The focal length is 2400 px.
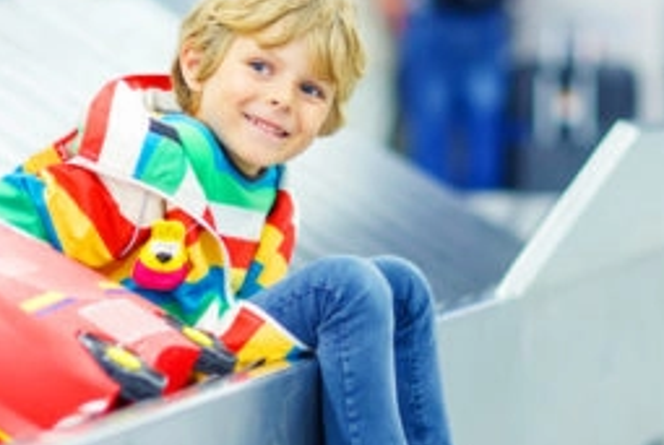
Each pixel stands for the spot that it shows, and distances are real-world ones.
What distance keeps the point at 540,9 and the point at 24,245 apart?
387 inches

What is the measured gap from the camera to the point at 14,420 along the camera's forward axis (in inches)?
110

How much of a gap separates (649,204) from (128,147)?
2286mm

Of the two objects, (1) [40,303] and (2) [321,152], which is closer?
(1) [40,303]

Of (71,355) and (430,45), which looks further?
(430,45)

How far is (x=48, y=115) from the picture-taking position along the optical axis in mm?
4872

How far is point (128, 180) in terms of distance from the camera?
10.6 feet

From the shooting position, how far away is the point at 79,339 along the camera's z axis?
289 centimetres

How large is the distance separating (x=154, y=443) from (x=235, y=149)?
2.29 ft

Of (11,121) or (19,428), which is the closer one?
(19,428)

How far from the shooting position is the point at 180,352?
3.10 m

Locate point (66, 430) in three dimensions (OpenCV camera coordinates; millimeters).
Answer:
(-305, 239, 2776)

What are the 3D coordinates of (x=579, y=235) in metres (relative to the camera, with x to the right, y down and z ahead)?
(0.49, 0.03, 4.72)

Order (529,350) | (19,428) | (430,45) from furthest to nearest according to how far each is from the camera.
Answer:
1. (430,45)
2. (529,350)
3. (19,428)

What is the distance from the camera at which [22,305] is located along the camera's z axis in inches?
113

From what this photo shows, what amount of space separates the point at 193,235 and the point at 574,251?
1.53 metres

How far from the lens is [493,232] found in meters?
5.97

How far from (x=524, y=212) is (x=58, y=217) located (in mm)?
7569

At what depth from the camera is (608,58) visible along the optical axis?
41.4 feet

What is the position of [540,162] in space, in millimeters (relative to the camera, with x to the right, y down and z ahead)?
(1065, -306, 12259)

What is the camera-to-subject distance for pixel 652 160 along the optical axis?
5.00 m

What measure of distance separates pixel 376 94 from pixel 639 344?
22.6 feet

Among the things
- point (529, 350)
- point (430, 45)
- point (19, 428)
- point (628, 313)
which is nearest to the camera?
point (19, 428)
